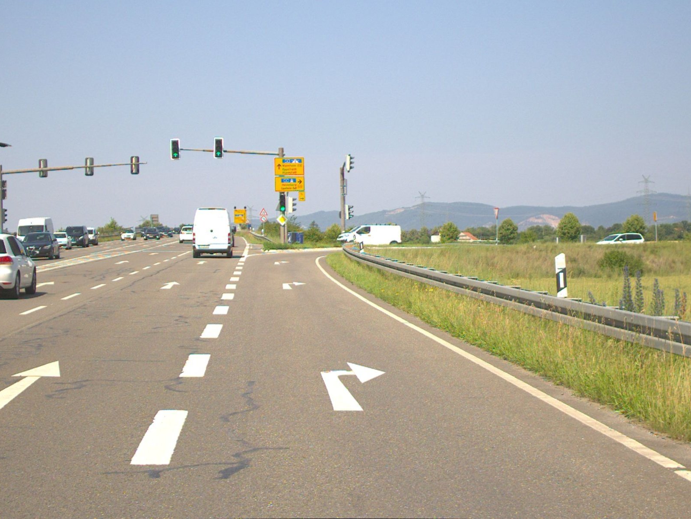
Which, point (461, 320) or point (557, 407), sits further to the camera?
point (461, 320)

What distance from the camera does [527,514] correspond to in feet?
26.9

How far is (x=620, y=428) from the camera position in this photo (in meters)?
11.9

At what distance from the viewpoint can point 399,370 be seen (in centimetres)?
1682

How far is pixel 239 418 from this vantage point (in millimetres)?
12219

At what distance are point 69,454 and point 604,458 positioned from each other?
372 centimetres

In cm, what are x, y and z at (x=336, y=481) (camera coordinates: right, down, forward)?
(-6, 139, 938)

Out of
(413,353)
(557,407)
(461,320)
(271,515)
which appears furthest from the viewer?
(461,320)

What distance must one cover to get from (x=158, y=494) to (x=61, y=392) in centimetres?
577

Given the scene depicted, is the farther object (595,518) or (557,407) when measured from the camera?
(557,407)

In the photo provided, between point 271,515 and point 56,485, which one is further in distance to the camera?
point 56,485

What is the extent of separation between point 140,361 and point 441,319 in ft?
27.6

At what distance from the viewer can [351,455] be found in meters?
10.3

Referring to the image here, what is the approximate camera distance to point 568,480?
9.31 metres

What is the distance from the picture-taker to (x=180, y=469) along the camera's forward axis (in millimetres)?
9657

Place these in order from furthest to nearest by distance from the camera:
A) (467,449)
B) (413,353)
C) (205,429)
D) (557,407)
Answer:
(413,353) > (557,407) > (205,429) > (467,449)

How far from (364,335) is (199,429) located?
10729 millimetres

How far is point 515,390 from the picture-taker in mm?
14733

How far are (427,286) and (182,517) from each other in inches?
937

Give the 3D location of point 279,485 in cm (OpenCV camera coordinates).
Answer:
(-40, 138, 910)

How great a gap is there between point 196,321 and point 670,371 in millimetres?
13663

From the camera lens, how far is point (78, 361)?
1757cm

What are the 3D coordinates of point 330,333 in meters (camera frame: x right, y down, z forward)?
(-0.23, 1.13, 22.82)
